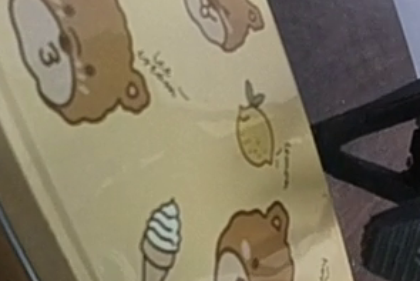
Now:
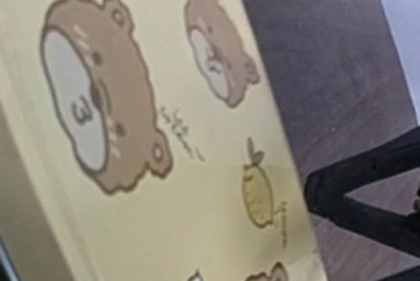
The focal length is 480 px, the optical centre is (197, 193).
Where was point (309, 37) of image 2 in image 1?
[320, 14]
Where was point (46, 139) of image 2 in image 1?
moved
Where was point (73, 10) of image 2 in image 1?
moved
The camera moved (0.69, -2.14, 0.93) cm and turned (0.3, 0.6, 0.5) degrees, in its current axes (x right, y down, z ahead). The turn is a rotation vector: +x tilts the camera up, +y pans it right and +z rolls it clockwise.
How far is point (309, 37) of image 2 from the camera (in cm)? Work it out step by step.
Match in image 1: (320, 14)
Lens distortion: too large to triangulate
Depth by eye ~ 32.9 cm
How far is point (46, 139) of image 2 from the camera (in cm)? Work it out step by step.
Match in image 1: it moved, so can't triangulate
Depth by eye ~ 7.6 cm
